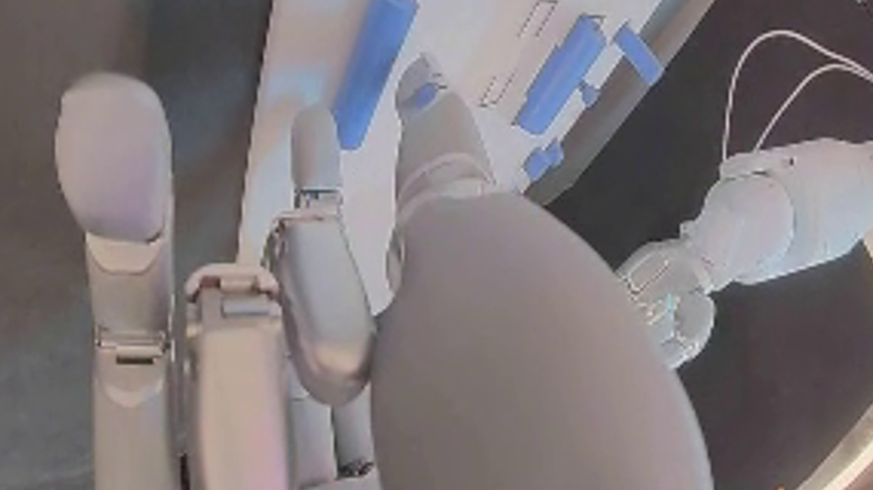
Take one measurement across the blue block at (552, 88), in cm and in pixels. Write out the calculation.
Actual size ≈ 6.1 cm
Edge pixels: (525, 131), (598, 21)
Size in the image = √((598 - 525)² + (131 - 21)²) = 132 px
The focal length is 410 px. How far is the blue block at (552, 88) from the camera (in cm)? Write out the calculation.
Distance = focal length · actual size / size in the image = 410 · 6.1 / 132 = 18.9 cm
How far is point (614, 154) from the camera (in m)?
0.769
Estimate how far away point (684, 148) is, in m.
0.666
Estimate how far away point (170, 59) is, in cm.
9.1
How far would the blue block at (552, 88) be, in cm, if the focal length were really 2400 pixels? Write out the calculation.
Distance = focal length · actual size / size in the image = 2400 · 6.1 / 132 = 110.9 cm
